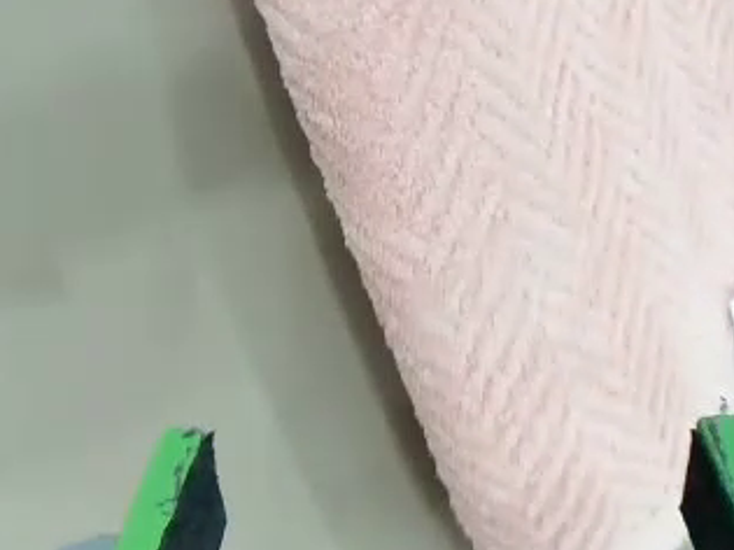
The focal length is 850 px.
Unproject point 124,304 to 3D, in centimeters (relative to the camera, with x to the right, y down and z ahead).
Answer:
(-6.7, 0.9, 22.9)

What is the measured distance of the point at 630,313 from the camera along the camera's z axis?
264 mm

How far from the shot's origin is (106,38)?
0.723 feet

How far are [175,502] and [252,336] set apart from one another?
0.419 ft

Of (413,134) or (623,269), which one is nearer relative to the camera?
(413,134)

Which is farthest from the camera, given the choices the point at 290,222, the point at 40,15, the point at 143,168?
the point at 290,222

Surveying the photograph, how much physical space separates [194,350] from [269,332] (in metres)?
0.025

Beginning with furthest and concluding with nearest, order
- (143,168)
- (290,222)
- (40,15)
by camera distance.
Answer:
1. (290,222)
2. (143,168)
3. (40,15)

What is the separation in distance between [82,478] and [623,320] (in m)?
0.171

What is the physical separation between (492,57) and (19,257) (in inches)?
5.55

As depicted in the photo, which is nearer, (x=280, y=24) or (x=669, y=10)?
(x=280, y=24)

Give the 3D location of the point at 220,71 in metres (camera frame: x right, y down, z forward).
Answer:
(-0.044, -0.059, 0.240)

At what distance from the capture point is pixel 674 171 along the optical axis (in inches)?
10.84

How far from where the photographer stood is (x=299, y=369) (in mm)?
260

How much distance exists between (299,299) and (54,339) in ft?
0.252

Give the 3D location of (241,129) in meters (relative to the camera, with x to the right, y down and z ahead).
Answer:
(-0.038, -0.042, 0.246)

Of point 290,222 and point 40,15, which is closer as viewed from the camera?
point 40,15

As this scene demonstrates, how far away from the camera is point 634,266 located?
0.265 metres

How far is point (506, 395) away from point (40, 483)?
13.5 cm

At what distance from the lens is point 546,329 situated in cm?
24.7

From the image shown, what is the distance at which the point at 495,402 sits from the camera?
24.3 centimetres

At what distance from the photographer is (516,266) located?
24.1 cm

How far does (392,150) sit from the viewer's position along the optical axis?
223mm
